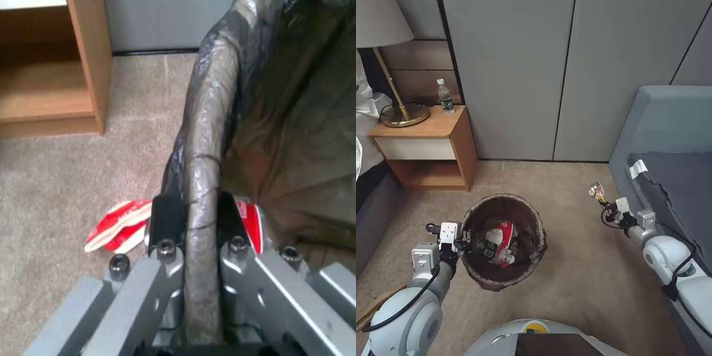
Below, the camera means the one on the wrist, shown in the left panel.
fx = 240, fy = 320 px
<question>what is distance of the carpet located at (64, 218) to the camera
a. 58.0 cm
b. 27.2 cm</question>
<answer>a</answer>
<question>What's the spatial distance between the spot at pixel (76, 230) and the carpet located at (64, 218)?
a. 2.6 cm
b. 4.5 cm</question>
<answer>b</answer>
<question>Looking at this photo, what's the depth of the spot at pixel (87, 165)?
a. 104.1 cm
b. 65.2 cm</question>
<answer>b</answer>
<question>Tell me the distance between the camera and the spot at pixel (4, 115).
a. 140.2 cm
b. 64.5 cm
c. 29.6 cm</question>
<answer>b</answer>
